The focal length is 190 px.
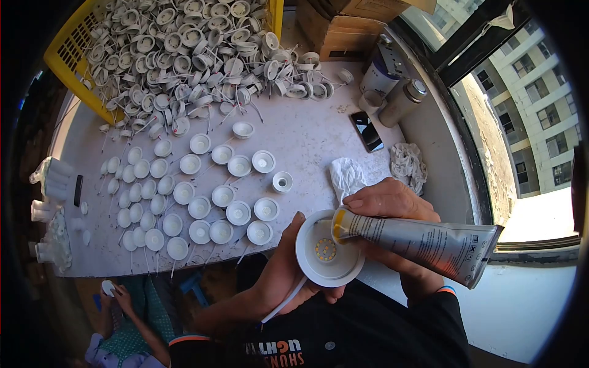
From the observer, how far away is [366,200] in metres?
0.138

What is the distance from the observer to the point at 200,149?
549 mm

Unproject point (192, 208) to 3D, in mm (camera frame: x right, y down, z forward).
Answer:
(-321, 62, 499)

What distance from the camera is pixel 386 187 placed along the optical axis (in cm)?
14.6

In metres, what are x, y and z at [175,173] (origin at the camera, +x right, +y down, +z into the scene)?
(-0.428, -0.049, 0.546)

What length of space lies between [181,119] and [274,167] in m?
0.379

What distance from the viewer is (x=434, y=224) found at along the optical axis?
104 mm

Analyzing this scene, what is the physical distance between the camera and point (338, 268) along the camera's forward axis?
165 mm

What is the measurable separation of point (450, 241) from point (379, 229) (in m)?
0.054

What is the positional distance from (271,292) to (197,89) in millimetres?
632

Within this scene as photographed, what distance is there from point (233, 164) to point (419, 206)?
52.0 centimetres

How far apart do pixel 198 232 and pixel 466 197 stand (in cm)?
87.9

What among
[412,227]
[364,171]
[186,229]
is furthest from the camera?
[364,171]

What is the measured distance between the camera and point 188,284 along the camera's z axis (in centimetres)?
97.6

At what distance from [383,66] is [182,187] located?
792 millimetres

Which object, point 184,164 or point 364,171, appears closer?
point 184,164

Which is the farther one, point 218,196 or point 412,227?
point 218,196

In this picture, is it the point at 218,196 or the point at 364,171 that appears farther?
the point at 364,171

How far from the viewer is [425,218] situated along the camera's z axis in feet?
0.412

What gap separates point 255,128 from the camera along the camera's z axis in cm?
60.3

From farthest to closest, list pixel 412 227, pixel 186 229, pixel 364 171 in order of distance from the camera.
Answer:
pixel 364 171
pixel 186 229
pixel 412 227

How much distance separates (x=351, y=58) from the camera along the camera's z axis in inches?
27.31

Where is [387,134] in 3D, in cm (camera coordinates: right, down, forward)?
(34.7, -21.0, 66.2)
